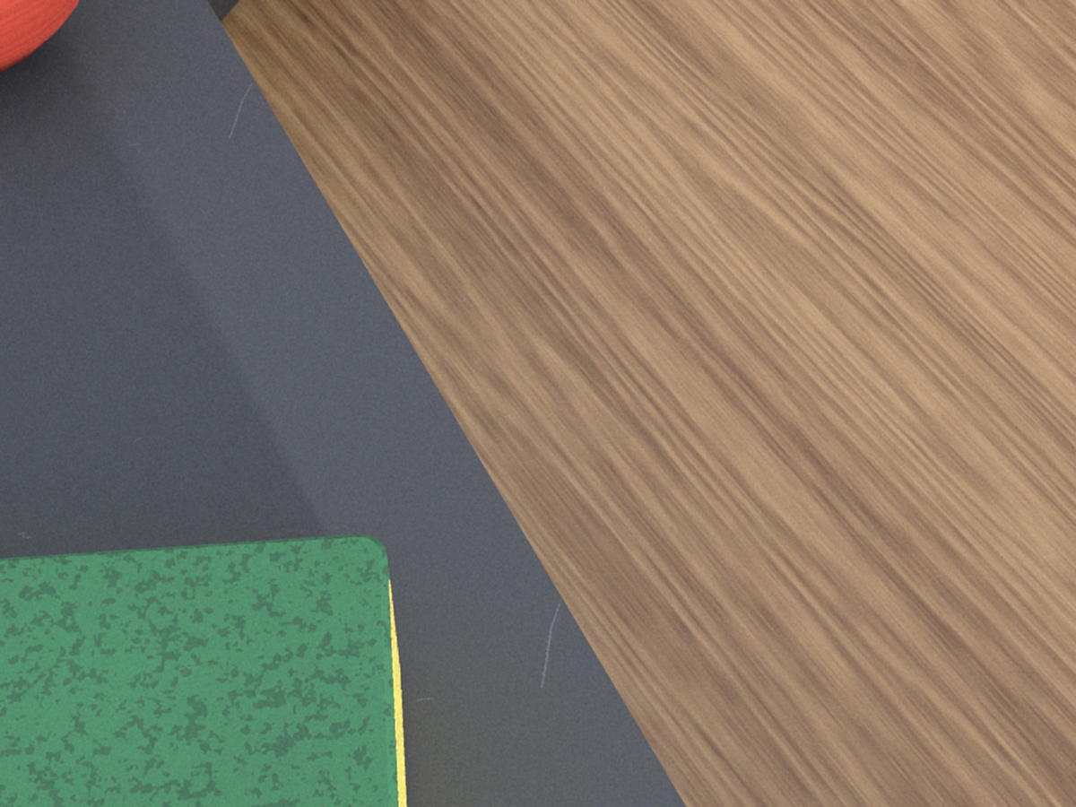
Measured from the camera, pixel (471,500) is 27.5 cm away.
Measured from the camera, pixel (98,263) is 30.2 cm away.
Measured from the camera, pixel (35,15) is 30.1 cm away.
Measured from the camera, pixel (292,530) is 27.1 cm away.
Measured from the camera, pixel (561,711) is 25.4 cm away.
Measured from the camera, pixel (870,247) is 53.2 cm away.
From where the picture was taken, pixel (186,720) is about 21.1 cm away.
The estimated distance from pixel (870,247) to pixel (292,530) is 30.5 cm.
